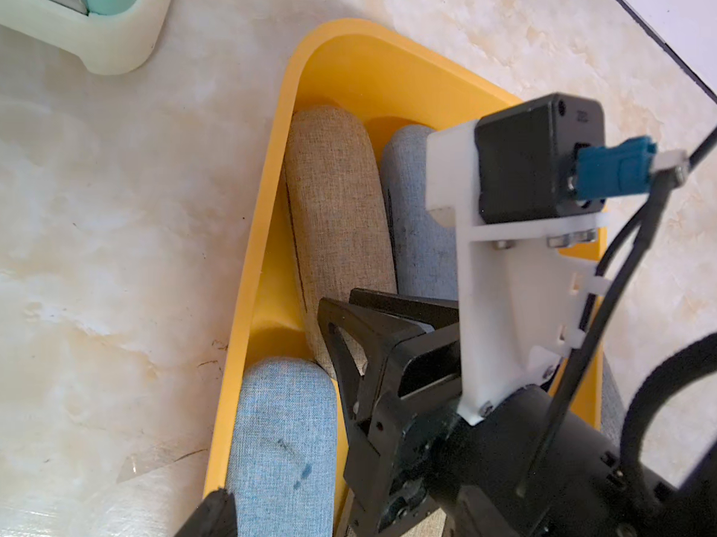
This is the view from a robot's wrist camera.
The depth of the surface at (x=161, y=298) minus the depth of the surface at (x=121, y=18) comes out to 0.030 m.
Between the surface at (x=161, y=298) and the surface at (x=388, y=411), the distance is 0.150 m.
The distance separating the surface at (x=16, y=498) and the surface at (x=704, y=57) is roughly 0.798 m.
The distance between the camera and the surface at (x=16, y=498) comes out to 0.180 m.
The surface at (x=63, y=250) and the surface at (x=704, y=57) differ in depth, and the closer of them is the surface at (x=63, y=250).
The surface at (x=350, y=265) has a depth from the camera of 0.233 m.
The estimated depth of the surface at (x=388, y=411) from the camera is 0.135 m.
